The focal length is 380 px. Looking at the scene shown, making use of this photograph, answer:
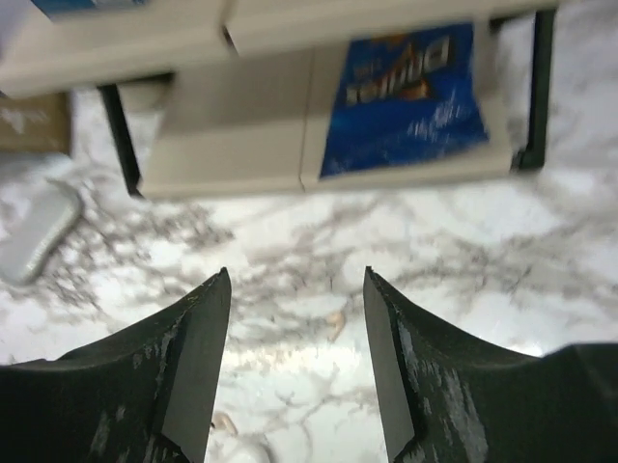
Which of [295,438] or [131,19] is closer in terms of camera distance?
[131,19]

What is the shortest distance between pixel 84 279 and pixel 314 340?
33.6cm

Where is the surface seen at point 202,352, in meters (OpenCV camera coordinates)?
(-0.032, 0.035, 0.112)

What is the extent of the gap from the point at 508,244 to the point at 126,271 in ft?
1.51

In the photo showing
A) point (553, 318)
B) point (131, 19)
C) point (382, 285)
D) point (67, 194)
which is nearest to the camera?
point (382, 285)

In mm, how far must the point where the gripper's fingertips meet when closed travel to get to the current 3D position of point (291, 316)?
277

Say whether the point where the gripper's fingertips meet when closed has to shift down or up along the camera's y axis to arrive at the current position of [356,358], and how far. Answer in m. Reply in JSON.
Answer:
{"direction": "down", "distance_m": 0.106}

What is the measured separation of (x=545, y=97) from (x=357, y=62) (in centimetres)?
21.9

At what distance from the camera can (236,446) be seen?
377mm

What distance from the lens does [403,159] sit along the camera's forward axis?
38.9cm

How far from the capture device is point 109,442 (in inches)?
2.55

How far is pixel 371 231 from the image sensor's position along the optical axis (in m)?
0.43

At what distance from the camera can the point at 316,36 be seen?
26.5 centimetres

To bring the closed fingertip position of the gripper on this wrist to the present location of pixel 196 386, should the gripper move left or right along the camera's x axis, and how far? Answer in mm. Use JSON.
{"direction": "left", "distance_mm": 26}

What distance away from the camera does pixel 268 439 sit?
0.37 m

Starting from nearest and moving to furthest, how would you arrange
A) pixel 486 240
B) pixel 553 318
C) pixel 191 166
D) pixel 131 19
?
pixel 131 19 → pixel 553 318 → pixel 486 240 → pixel 191 166

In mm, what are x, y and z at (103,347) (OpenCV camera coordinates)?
(-45, 25, 81)

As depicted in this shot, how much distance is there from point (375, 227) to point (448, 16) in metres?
0.23

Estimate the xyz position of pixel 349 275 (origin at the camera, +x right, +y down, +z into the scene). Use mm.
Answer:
(41, 46, 417)

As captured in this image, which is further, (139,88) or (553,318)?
(139,88)

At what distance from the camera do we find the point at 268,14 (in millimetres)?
264

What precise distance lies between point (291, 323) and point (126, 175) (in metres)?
0.31

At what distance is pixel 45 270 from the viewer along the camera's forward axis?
0.54 meters

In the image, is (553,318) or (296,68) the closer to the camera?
(553,318)

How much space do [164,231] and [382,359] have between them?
45.5cm

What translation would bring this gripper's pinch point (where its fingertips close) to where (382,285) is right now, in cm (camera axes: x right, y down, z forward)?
(3.0, -0.2, -2.0)

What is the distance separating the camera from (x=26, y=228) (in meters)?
0.56
